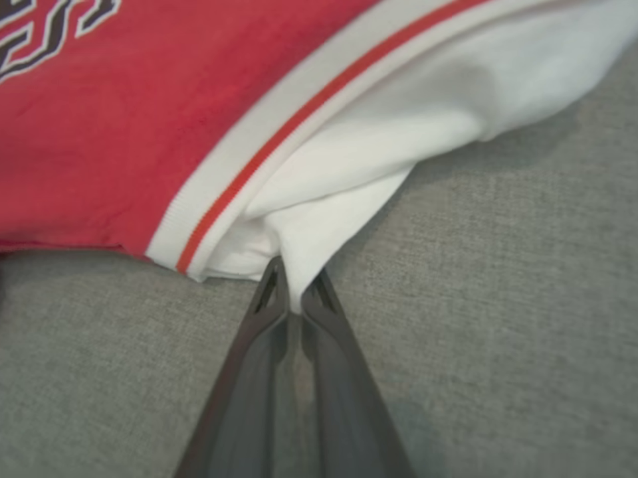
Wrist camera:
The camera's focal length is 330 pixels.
range to the point at (359, 120) - 9.5cm.
depth at the point at (117, 284) - 10.9cm.
measured depth of the point at (398, 149) - 9.7cm.
distance from camera to the point at (131, 195) - 9.2cm.
the point at (530, 321) depth estimate - 9.5cm.
the point at (125, 228) → the point at (359, 120) length - 7.6cm.
